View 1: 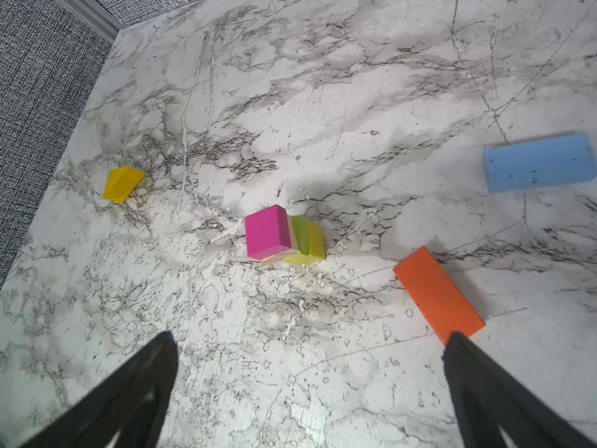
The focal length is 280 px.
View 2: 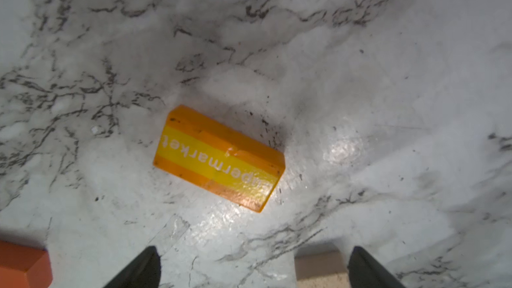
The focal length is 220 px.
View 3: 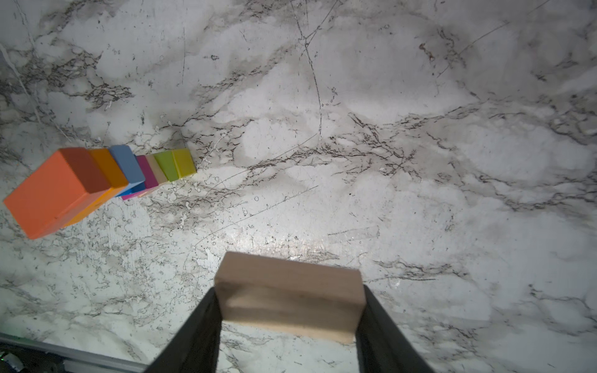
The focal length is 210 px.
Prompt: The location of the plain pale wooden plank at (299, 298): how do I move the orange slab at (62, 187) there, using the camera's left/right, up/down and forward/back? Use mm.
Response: right: 139, down: 38 and back: 44

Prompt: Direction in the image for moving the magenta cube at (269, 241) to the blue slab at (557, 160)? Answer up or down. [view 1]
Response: up

